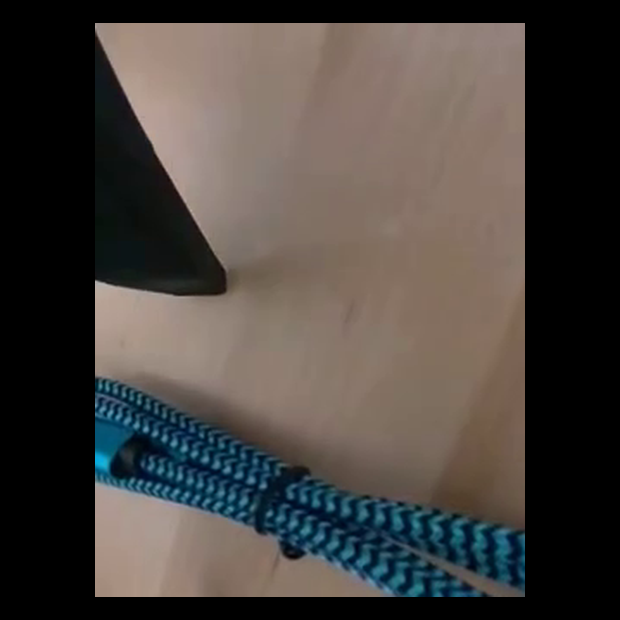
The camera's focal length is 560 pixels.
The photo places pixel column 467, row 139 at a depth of eight centimetres.
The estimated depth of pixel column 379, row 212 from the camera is eight centimetres.
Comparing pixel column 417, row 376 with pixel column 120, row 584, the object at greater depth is pixel column 120, row 584.
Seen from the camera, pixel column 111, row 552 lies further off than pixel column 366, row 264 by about three centimetres.
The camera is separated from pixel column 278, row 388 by nine centimetres.
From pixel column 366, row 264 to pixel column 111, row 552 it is eight centimetres.
